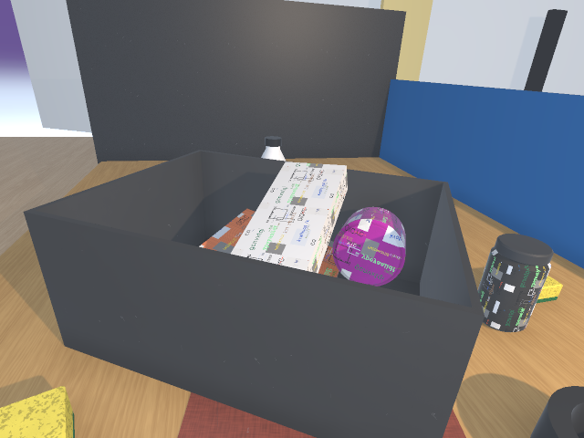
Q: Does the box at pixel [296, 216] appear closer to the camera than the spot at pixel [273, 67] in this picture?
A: yep
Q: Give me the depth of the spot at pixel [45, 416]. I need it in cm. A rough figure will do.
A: 28 centimetres
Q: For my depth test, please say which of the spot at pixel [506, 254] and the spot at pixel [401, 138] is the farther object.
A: the spot at pixel [401, 138]
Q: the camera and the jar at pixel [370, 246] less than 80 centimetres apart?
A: yep
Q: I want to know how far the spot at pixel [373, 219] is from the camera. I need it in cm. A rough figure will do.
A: 40 centimetres
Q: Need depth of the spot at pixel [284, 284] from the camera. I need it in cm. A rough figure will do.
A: 25 centimetres
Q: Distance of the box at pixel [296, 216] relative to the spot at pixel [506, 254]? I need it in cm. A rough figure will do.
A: 26 centimetres
